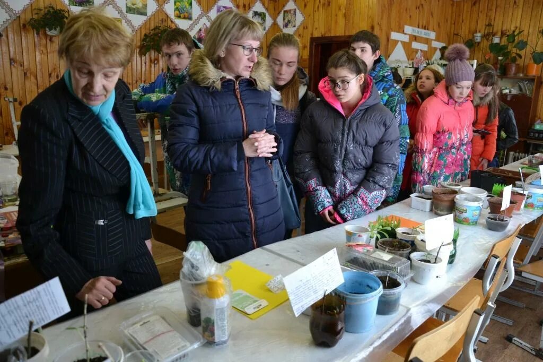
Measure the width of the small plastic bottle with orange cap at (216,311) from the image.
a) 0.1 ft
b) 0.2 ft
b) 0.2 ft
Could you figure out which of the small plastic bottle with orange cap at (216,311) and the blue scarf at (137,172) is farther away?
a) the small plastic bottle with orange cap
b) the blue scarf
b) the blue scarf
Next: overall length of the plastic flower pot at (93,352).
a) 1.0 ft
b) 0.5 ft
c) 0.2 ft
b) 0.5 ft
